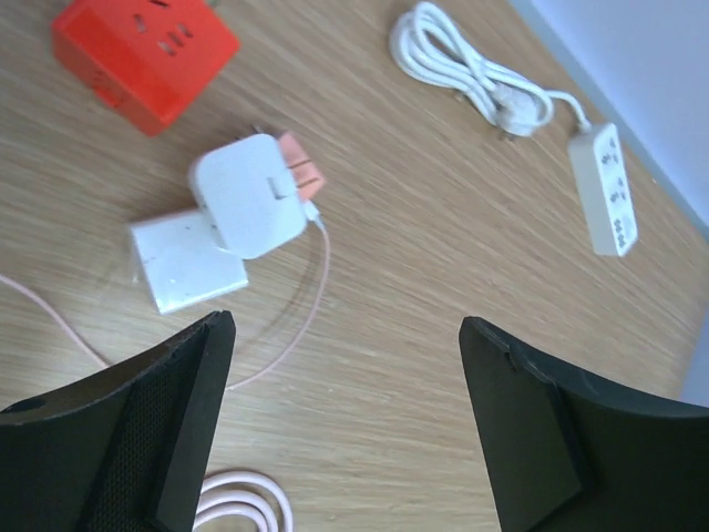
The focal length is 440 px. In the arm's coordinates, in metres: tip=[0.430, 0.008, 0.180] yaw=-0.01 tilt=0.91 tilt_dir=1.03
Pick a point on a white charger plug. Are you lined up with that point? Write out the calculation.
White charger plug: pixel (249, 198)
Where the gripper would land, going straight down: (224, 274)
Gap right in the picture ≈ 0.012 m
Gap up in the picture ≈ 0.045 m
Picture right, in the arm's axes = (cos(yaw), sin(yaw)) = (cos(-0.01), sin(-0.01)) = (1.000, -0.010)
Picture up, in the arm's axes = (-sin(yaw), cos(yaw)) = (0.010, 1.000)
Move = gap right × picture right + gap up × picture up = 0.012 × (1.000, -0.010) + 0.045 × (0.010, 1.000) = (0.012, 0.045) m
New position = tip + move = (0.430, 0.008) + (0.012, 0.045) = (0.442, 0.053) m
Distance to move = √(0.012² + 0.045²) = 0.047 m
Lined up (within 0.02 m)? 0.047 ≥ 0.02, so no
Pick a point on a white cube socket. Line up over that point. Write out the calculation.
White cube socket: pixel (183, 263)
Where the gripper would land, going straight down: (224, 274)
Gap right in the picture ≈ -0.023 m
Gap up in the picture ≈ 0.009 m
Picture right, in the arm's axes = (cos(yaw), sin(yaw)) = (cos(-0.01), sin(-0.01)) = (1.000, -0.010)
Picture up, in the arm's axes = (-sin(yaw), cos(yaw)) = (0.010, 1.000)
Move = gap right × picture right + gap up × picture up = -0.023 × (1.000, -0.010) + 0.009 × (0.010, 1.000) = (-0.023, 0.009) m
New position = tip + move = (0.430, 0.008) + (-0.023, 0.009) = (0.407, 0.017) m
Distance to move = √((-0.023)² + 0.009²) = 0.025 m
Lined up before moving (within 0.02 m)? 0.025 ≥ 0.02, so no
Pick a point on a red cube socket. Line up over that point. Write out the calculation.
Red cube socket: pixel (145, 50)
Where the gripper would land, going straight down: (224, 274)
Gap right in the picture ≈ -0.042 m
Gap up in the picture ≈ 0.112 m
Picture right, in the arm's axes = (cos(yaw), sin(yaw)) = (cos(-0.01), sin(-0.01)) = (1.000, -0.010)
Picture up, in the arm's axes = (-sin(yaw), cos(yaw)) = (0.010, 1.000)
Move = gap right × picture right + gap up × picture up = -0.042 × (1.000, -0.010) + 0.112 × (0.010, 1.000) = (-0.041, 0.112) m
New position = tip + move = (0.430, 0.008) + (-0.041, 0.112) = (0.389, 0.120) m
Distance to move = √((-0.041)² + 0.112²) = 0.119 m
Lined up before moving (within 0.02 m)? 0.119 ≥ 0.02, so no
